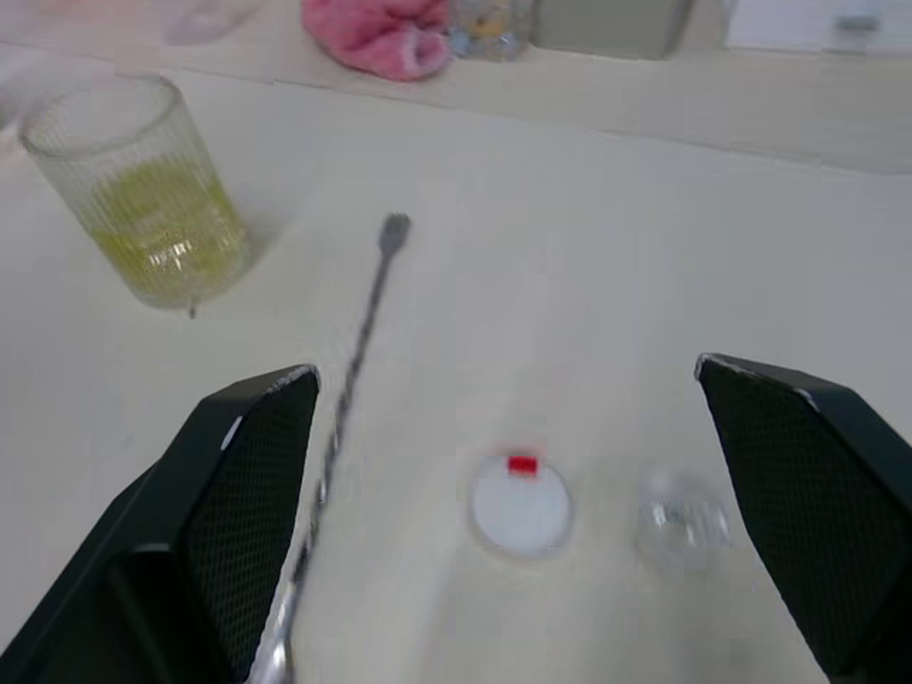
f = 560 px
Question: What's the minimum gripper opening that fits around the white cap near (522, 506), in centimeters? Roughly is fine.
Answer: 4 cm

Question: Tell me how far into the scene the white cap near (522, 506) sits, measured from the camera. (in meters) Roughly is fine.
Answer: 0.21 m

